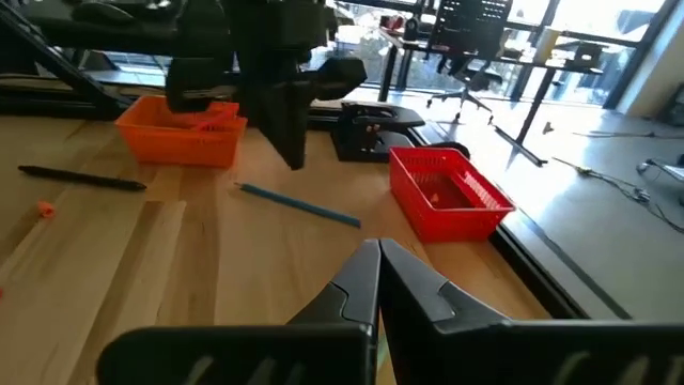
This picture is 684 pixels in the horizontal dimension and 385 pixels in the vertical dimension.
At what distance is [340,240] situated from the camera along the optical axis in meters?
0.388

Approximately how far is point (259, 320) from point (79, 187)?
27.7cm

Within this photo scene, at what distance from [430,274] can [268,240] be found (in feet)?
1.012

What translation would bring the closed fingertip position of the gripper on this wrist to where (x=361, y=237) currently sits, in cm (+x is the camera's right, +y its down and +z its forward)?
(0.5, 3.2, 28.7)

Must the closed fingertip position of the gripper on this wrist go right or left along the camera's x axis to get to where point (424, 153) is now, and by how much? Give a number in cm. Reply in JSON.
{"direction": "right", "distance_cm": 10.0}

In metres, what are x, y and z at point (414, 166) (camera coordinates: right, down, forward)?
(0.095, -0.038, 0.499)

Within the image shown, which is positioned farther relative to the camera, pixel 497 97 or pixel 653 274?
pixel 497 97

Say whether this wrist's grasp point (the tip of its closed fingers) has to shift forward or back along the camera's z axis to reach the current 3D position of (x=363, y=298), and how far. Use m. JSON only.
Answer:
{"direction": "back", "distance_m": 0.042}

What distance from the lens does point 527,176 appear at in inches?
101.23

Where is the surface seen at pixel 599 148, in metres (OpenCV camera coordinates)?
(2.411, -0.432, 3.305)

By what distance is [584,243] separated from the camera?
6.279ft

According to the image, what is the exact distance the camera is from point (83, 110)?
1.705ft

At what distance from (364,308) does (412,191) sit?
1.187 feet

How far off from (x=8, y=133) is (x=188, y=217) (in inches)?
12.07

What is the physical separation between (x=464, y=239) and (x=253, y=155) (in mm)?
316

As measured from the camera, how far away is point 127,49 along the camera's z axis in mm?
817

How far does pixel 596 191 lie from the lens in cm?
251.2

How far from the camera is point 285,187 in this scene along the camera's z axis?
0.457 metres

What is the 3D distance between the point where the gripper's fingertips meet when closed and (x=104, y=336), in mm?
255

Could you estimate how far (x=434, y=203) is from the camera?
0.468 metres

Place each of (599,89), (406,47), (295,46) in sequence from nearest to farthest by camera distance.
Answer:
(295,46) → (406,47) → (599,89)

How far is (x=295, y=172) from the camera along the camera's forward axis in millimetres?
493

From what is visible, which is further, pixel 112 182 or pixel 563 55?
pixel 563 55

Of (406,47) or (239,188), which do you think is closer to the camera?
(239,188)

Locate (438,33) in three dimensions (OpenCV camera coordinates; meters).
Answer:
(0.556, -0.978, 2.122)

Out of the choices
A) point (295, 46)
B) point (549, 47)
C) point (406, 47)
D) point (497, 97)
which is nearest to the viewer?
point (295, 46)

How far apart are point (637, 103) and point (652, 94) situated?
0.179 meters
